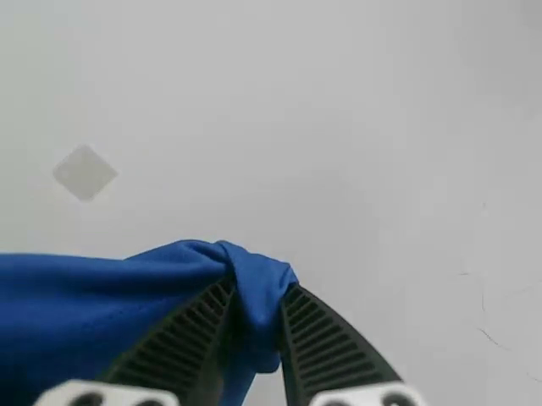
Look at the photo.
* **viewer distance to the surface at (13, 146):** 416 millimetres.
